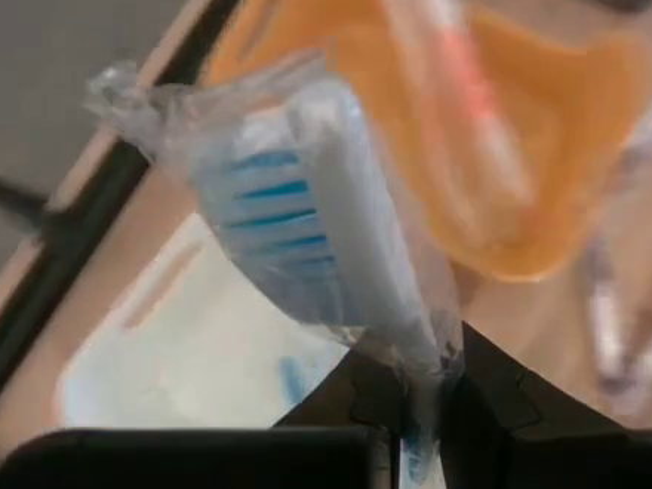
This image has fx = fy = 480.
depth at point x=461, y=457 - 73 millimeters
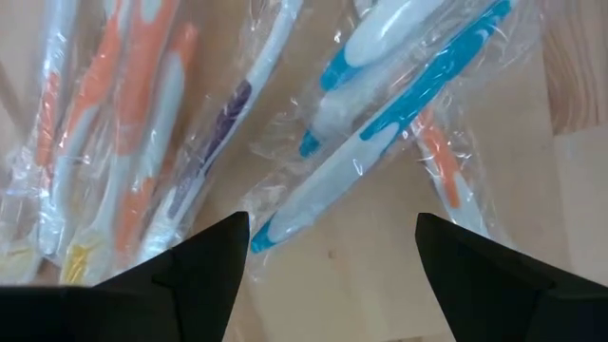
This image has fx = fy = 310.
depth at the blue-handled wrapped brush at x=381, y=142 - 105 millimeters
